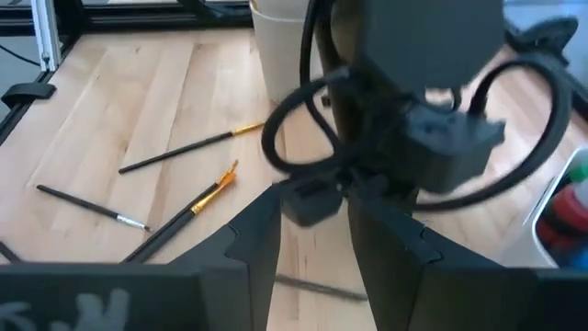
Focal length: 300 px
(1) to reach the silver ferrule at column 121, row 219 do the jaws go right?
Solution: No.
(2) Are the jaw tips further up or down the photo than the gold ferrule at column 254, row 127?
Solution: Down.
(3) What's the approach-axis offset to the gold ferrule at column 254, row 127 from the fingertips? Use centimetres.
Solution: 26.2 centimeters.
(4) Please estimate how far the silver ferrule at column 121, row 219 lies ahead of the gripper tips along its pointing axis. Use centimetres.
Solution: 15.3 centimeters.
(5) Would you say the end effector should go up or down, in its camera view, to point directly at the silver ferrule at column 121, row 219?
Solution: Down.
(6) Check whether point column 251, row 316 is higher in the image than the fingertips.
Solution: No.
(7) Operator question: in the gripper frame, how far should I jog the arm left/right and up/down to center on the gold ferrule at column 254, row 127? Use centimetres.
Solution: 5.7 centimeters to the left, then 2.7 centimeters down.
